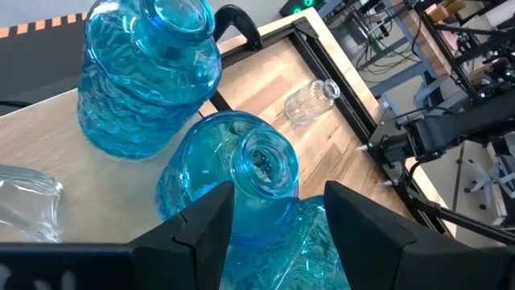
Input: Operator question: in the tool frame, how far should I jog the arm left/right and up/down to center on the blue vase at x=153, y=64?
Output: Left: 5.6 cm, up: 5.0 cm
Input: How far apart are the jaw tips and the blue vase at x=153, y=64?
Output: About 7.8 cm
